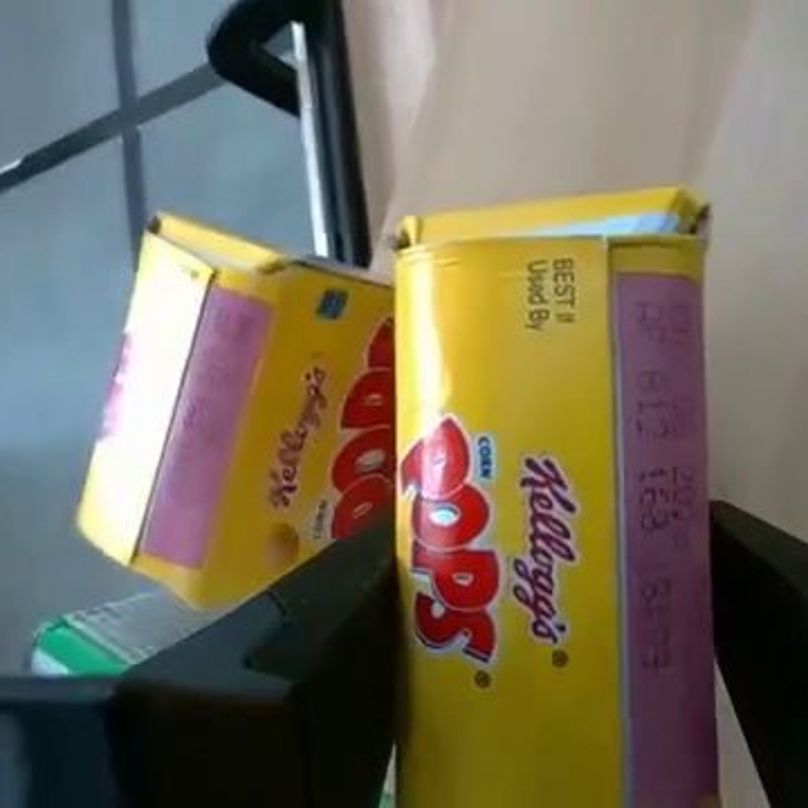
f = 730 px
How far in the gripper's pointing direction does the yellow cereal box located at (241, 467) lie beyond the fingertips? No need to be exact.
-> 0.03 m
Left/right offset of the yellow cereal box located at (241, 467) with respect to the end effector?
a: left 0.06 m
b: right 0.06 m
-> a
